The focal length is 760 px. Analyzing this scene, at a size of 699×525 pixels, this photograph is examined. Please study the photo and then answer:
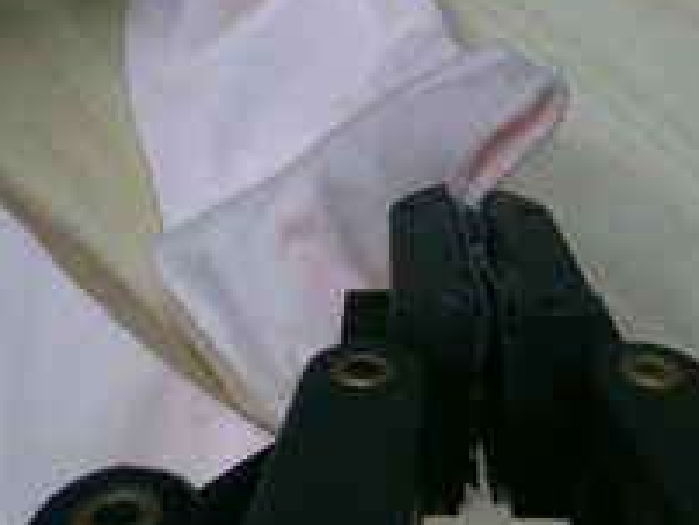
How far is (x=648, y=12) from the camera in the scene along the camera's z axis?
16.8 centimetres

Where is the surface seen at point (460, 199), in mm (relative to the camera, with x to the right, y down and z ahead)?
(17, -10, 113)

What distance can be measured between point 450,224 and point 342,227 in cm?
3.3

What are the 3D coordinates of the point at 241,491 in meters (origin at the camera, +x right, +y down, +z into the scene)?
(-0.009, 0.020, 0.068)

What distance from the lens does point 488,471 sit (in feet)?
0.275

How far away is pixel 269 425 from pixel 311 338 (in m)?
0.035

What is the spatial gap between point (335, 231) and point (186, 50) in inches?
3.66

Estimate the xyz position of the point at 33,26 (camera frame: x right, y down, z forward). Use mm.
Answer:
(-93, -70, 225)

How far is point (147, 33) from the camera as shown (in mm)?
202

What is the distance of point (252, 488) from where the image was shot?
2.70 inches

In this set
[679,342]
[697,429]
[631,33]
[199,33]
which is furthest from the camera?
[199,33]

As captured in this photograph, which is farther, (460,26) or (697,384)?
(460,26)

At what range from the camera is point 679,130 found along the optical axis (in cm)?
15.6

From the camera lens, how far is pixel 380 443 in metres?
0.063

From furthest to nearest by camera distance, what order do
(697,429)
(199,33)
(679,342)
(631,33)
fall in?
(199,33) → (631,33) → (679,342) → (697,429)

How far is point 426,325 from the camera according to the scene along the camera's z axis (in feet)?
0.257

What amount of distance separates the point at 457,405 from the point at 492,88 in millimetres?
52

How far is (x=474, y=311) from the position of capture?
0.262 ft

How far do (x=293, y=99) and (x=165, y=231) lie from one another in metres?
0.043

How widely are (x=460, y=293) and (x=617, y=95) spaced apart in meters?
0.104

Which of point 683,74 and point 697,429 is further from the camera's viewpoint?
point 683,74

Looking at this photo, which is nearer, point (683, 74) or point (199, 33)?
point (683, 74)

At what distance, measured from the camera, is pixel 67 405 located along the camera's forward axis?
0.161m
